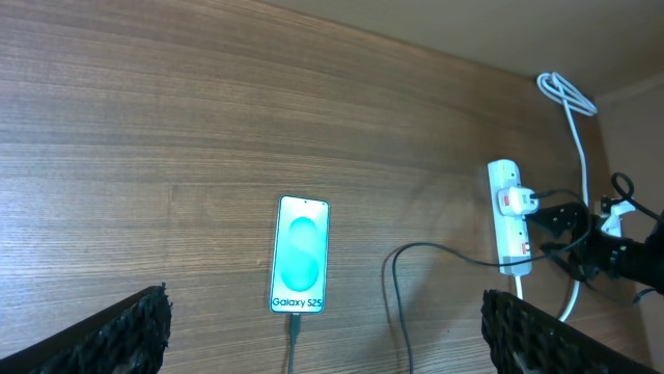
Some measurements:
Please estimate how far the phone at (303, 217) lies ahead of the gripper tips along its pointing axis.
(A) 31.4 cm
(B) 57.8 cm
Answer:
(A)
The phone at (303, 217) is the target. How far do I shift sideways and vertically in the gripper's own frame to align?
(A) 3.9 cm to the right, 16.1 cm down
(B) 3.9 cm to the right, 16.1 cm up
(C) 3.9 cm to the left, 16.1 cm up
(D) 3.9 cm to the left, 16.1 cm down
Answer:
(D)
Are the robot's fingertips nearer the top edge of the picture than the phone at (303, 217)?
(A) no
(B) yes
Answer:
(A)
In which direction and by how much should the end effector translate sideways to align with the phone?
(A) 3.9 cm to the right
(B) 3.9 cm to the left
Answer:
(B)
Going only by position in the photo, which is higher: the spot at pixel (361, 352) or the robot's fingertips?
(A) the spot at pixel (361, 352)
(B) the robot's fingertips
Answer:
(B)
